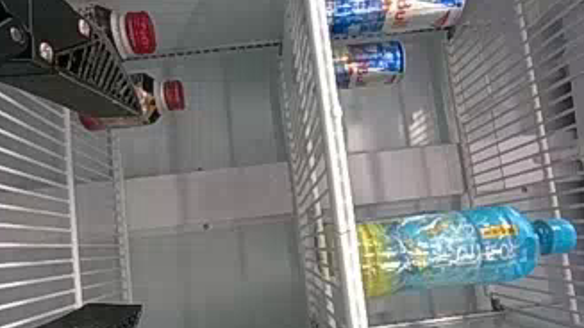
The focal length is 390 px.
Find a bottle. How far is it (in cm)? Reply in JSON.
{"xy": [479, 246], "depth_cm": 31.6}
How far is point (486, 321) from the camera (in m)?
0.557
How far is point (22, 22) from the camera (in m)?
0.111
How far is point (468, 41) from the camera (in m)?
0.601
